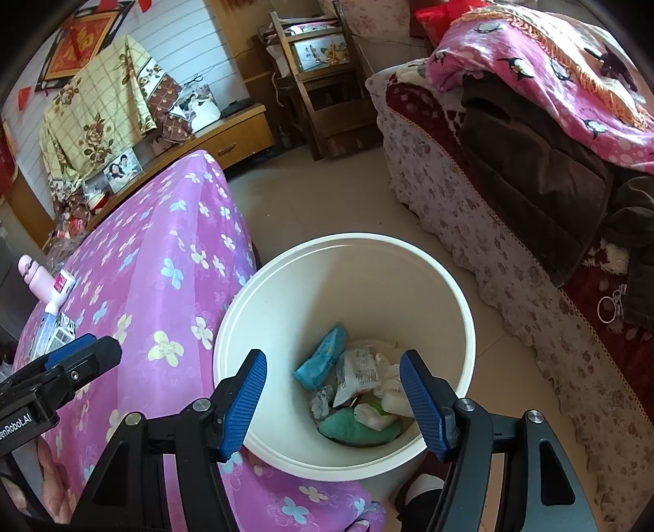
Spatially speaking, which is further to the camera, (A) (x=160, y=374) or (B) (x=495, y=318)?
(B) (x=495, y=318)

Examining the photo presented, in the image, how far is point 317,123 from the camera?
3.369 feet

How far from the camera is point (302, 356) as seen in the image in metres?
0.418

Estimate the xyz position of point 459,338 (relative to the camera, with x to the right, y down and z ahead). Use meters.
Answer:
(0.119, 0.044, 0.208)

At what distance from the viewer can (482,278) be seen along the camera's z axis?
52.3 centimetres

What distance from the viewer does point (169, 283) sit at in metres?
0.233

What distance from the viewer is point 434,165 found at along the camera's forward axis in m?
0.481

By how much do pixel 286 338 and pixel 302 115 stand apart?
116.9 centimetres

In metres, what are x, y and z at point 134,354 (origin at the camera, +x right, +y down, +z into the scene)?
(-0.172, 0.055, 0.169)

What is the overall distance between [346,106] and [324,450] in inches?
52.89

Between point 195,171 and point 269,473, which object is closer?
point 269,473

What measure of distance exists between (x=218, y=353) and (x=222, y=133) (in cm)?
130.0

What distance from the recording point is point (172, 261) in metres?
0.255

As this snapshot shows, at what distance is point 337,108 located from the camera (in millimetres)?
1004

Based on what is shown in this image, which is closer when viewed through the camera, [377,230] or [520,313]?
[520,313]

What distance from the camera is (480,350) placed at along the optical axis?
508 mm

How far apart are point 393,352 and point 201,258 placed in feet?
1.192

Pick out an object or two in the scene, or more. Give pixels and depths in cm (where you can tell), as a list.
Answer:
- blue snack bag (323,362): 40.0 cm
- white wrapper (356,377): 39.3 cm
- white bucket (245,311): 29.3 cm
- pink-and-white tube (61,287)
